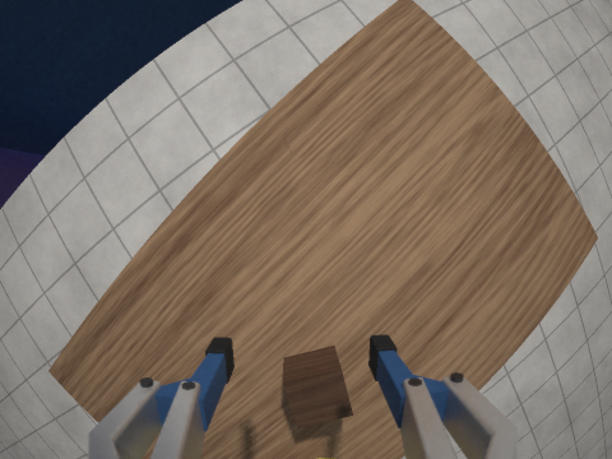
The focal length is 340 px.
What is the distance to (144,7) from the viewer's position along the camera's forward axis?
1.322ft

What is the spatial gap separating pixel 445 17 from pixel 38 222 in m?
0.406

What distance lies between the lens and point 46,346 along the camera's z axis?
24.7 centimetres

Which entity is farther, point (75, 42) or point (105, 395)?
point (75, 42)

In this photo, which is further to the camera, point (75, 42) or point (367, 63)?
point (75, 42)

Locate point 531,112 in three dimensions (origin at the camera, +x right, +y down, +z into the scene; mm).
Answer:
(205, -106, 249)

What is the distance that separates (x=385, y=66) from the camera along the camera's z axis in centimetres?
24.2

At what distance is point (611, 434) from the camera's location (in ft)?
0.937

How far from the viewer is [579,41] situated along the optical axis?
0.246m

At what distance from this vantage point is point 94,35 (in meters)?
0.383

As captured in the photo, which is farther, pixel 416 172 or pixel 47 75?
pixel 47 75

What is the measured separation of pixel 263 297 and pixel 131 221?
0.120 metres

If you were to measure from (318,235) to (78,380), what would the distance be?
265 millimetres

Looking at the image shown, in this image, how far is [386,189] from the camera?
24.8cm

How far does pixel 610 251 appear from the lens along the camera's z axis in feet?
0.861

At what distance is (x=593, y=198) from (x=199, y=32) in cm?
40.0

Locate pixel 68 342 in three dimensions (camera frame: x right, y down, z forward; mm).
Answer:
(-219, 104, 247)
